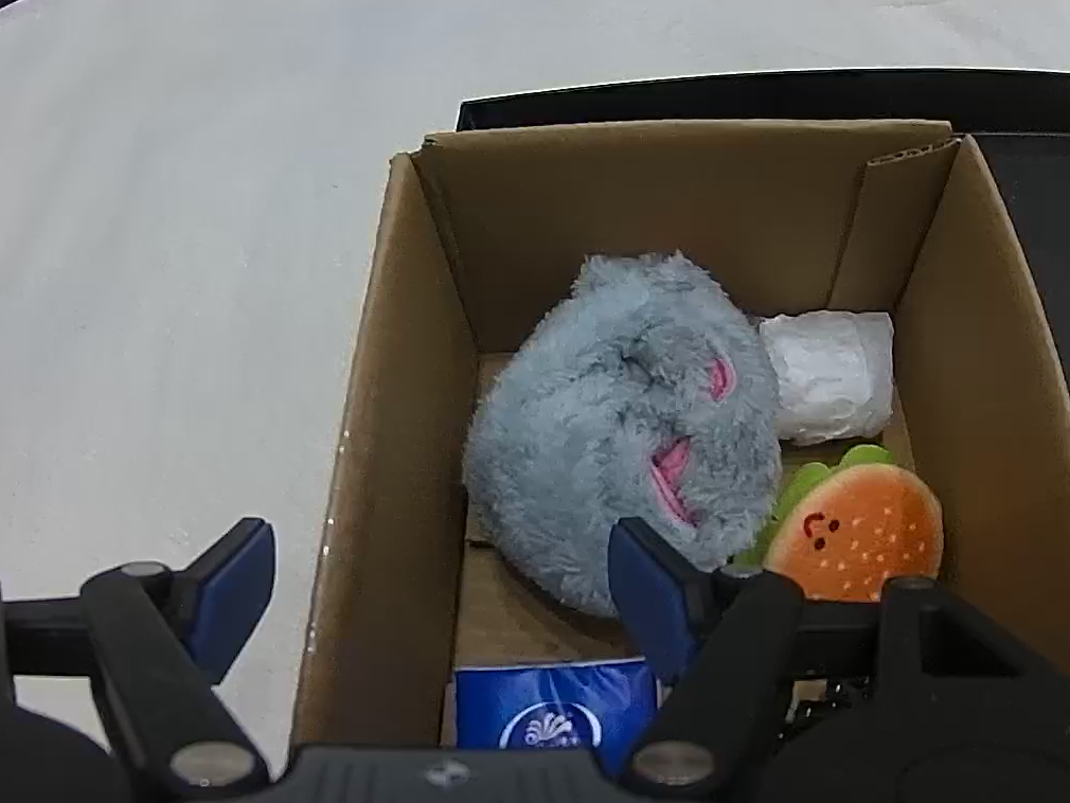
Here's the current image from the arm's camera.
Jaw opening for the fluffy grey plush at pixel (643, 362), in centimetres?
7.1 cm
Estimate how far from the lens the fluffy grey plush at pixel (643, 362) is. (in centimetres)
18.8 cm
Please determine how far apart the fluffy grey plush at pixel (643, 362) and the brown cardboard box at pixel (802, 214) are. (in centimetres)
6.5 cm
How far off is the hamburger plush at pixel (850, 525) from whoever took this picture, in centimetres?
17.6 cm
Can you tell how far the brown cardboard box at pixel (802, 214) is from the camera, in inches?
7.9 in
